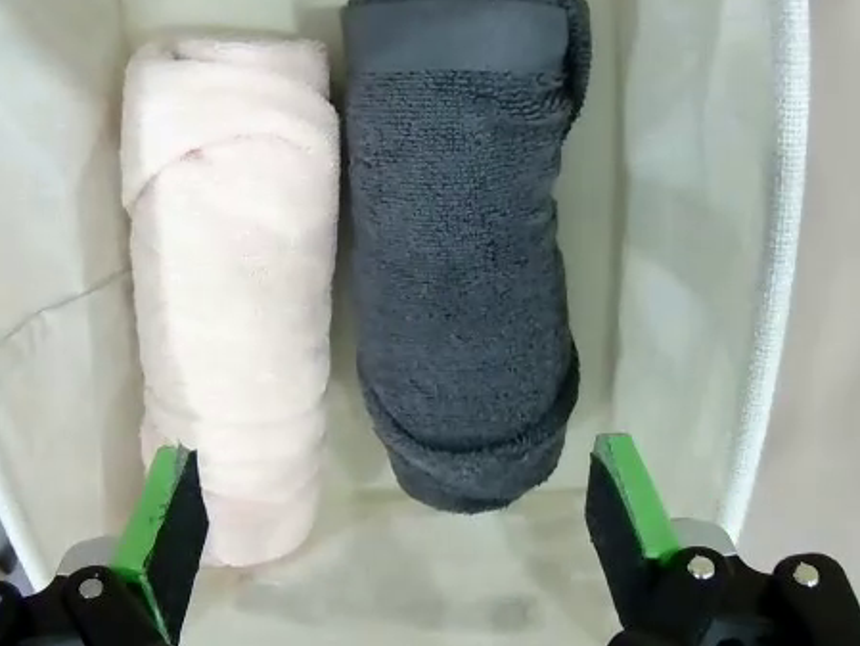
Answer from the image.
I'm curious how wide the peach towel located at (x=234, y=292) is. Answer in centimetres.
About 7.3 cm, judging by the image.

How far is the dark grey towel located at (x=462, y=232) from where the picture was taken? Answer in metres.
0.210 m.

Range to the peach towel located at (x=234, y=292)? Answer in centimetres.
Its depth is about 23.2 cm.

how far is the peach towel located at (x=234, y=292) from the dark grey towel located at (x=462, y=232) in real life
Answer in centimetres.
Roughly 8.0 cm in a straight line.

